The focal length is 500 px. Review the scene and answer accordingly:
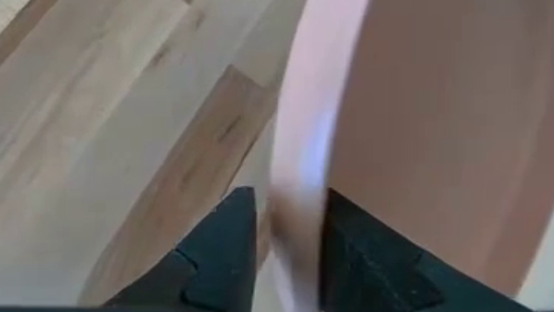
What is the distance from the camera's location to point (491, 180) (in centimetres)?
22.1

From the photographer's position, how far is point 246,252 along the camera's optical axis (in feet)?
0.25

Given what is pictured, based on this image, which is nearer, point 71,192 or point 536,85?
point 536,85

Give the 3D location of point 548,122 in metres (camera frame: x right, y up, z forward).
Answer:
(0.124, 0.016, 0.235)

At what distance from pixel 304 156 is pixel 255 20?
0.27 meters

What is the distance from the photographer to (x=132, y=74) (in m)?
0.31

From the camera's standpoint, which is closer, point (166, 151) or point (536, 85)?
point (536, 85)

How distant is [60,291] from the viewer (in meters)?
0.28

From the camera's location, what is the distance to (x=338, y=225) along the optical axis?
88mm

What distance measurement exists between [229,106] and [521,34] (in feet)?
0.59

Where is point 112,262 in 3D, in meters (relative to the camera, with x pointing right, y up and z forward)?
(-0.097, -0.062, 0.291)

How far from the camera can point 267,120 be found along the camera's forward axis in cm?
34.1

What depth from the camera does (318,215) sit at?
0.309 ft

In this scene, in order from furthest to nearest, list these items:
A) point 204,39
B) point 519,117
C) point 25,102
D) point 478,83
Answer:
point 204,39 > point 25,102 > point 519,117 > point 478,83

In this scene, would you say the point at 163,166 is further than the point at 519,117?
Yes

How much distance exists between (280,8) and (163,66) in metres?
0.10

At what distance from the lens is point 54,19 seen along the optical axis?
0.988 feet

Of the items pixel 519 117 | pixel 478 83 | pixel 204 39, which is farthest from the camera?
pixel 204 39

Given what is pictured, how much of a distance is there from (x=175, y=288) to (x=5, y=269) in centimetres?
25.4

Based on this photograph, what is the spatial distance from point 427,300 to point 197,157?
26.6 cm

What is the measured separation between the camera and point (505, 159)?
0.23 metres

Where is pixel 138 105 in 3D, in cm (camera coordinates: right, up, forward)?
(-8.9, 3.2, 31.1)

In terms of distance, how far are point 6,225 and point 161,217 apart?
0.288ft
